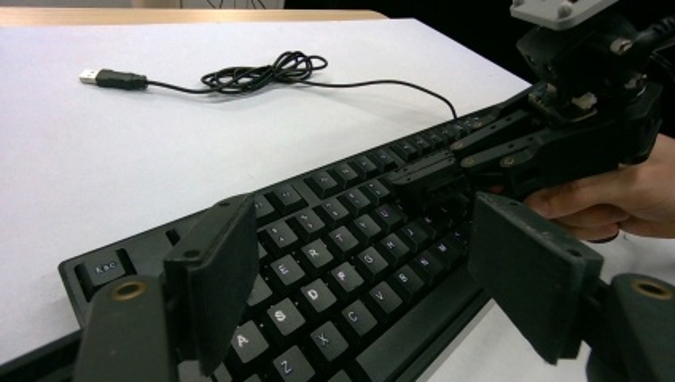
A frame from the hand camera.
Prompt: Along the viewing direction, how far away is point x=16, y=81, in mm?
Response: 246 millimetres.

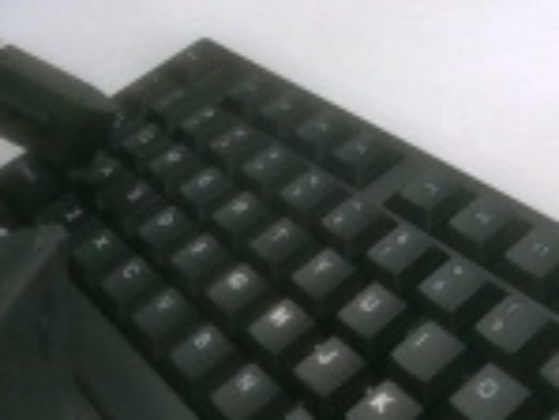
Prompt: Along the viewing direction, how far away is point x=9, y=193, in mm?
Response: 279 millimetres.

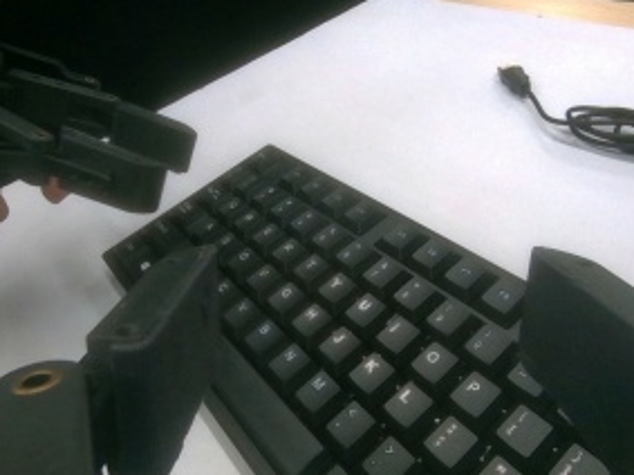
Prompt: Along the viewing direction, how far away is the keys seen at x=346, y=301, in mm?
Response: 212 millimetres.

